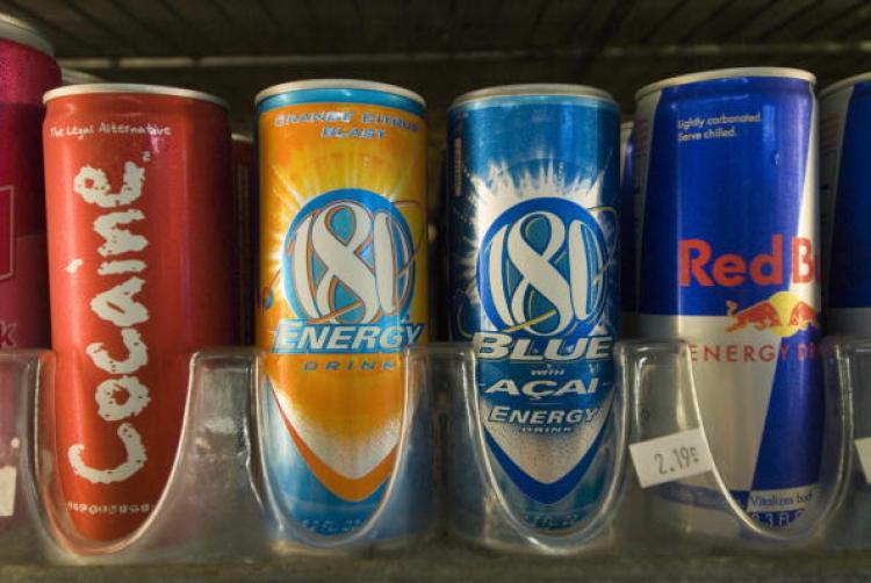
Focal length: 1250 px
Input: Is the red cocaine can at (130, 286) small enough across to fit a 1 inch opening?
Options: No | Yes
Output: No
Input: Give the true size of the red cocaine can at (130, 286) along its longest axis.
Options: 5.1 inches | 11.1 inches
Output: 5.1 inches
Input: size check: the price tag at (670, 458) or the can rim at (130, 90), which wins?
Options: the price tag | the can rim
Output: the can rim
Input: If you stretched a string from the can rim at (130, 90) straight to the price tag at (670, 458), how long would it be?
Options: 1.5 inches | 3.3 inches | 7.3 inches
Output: 7.3 inches
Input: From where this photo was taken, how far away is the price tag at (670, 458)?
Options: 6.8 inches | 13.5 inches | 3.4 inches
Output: 13.5 inches
